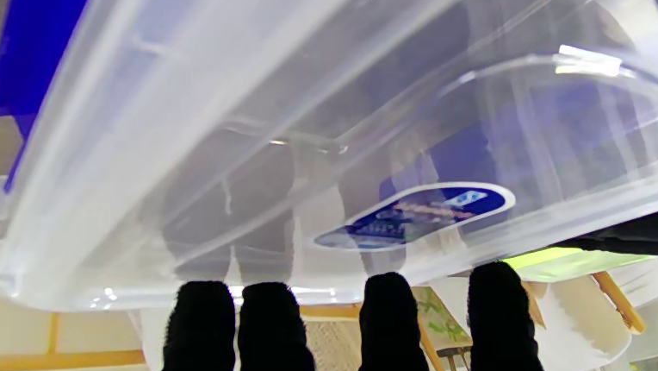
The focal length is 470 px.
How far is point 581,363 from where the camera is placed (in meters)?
0.779

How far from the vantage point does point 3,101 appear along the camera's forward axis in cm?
13.2

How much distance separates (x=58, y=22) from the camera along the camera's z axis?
0.115 metres

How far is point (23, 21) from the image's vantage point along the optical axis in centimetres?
11.1

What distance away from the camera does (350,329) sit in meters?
0.523

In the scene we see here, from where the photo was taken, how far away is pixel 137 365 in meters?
0.370
